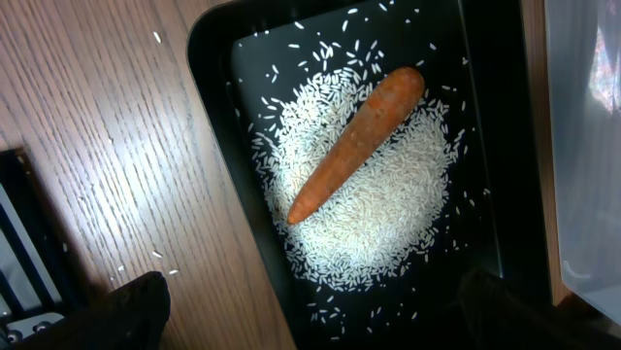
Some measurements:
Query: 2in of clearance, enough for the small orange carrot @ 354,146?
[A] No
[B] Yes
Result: B
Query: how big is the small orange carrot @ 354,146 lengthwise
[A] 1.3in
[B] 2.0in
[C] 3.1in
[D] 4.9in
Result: D
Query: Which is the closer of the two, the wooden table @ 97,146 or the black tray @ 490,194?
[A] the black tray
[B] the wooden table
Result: B
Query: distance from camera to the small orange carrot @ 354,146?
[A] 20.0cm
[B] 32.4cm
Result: A
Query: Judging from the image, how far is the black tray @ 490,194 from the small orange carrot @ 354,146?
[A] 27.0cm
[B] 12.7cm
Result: B
